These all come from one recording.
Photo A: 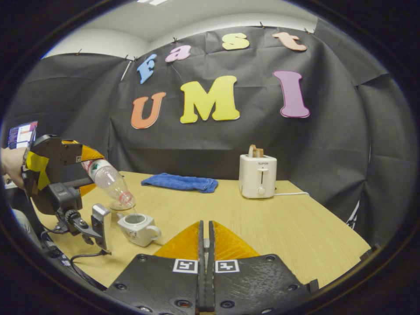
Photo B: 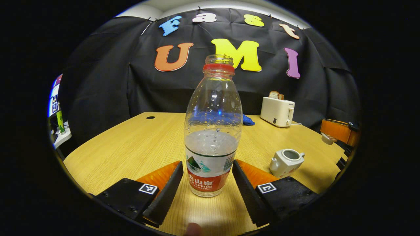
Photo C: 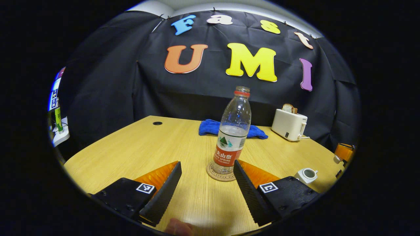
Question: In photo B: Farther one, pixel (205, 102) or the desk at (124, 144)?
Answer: the desk at (124, 144)

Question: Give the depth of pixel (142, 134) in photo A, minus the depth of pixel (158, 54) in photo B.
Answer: 34.2 centimeters

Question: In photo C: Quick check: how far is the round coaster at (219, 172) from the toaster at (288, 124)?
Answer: 42.6 centimeters

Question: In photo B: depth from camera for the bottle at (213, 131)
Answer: 9.1 centimeters

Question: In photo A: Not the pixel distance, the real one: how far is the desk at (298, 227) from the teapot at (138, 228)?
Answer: 35.4 centimeters

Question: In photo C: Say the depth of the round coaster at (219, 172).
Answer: 21.0 centimeters

